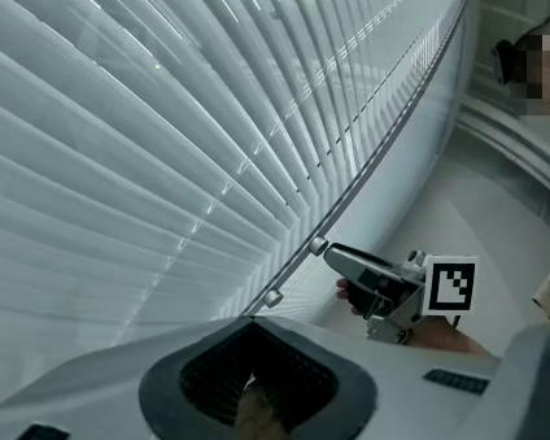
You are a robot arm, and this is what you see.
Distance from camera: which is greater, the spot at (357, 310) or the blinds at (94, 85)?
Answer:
The spot at (357, 310).
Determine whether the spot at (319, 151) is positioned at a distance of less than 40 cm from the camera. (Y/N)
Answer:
Y.
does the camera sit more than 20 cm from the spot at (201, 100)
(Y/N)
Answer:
N.
